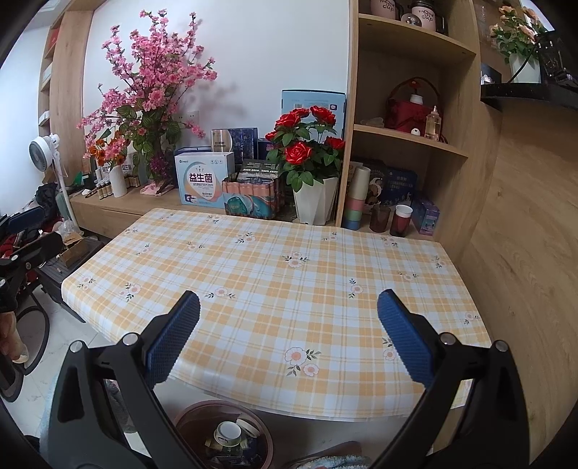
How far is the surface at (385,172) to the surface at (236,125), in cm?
75.0 centimetres.

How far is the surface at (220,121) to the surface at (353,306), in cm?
105.6 centimetres.

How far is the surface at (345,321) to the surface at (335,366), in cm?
10.9 centimetres.

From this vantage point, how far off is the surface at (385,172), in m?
0.825 metres.

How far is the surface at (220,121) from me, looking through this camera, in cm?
102.1 centimetres.

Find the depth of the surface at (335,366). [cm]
33.7 centimetres.

